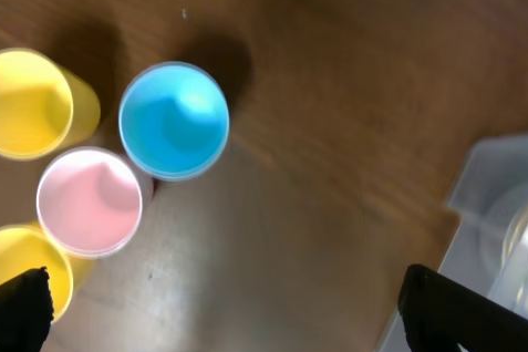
Reading the photo left to right like a line of English text, do you come to the yellow cup located at (32,103) after or before the photo's centre?
before
Counting pixel columns from the left edge, does the yellow cup located at (32,103) come before the middle column?
yes
